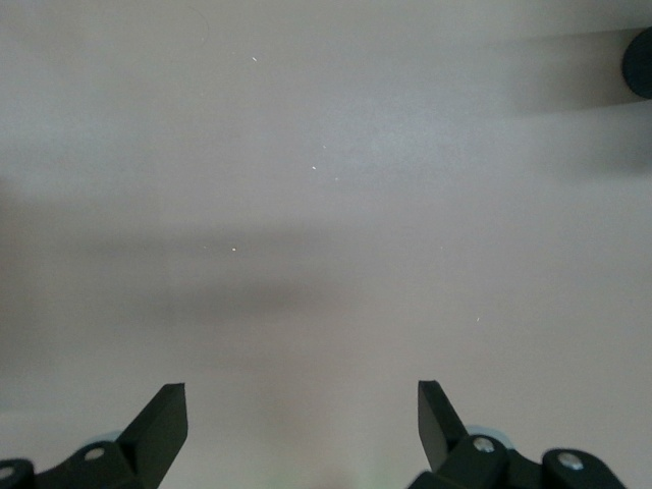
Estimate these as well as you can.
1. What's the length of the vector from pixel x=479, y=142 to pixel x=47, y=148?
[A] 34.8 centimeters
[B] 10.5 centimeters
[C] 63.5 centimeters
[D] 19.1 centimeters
C
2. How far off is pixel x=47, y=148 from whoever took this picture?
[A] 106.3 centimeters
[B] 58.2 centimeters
B
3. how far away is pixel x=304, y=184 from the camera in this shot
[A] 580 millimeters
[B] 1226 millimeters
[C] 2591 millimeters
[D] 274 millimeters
A
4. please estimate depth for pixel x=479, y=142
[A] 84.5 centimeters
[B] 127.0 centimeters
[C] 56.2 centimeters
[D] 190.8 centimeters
C
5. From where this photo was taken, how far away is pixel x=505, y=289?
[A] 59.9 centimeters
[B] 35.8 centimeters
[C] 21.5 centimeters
A
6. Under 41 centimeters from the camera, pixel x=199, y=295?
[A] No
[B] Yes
A
